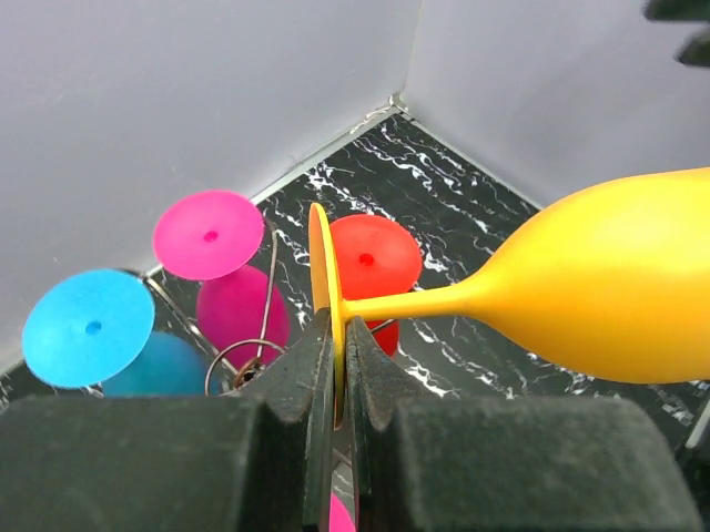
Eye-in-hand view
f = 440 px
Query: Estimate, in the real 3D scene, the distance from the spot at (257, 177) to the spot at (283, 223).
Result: 10.2 cm
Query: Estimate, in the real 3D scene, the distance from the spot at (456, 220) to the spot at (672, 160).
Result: 31.8 cm
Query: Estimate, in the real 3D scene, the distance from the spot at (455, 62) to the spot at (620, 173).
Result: 34.8 cm
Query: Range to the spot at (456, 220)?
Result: 76.0 cm
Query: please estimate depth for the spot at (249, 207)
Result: 31.3 cm
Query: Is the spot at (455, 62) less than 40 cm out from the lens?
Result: No
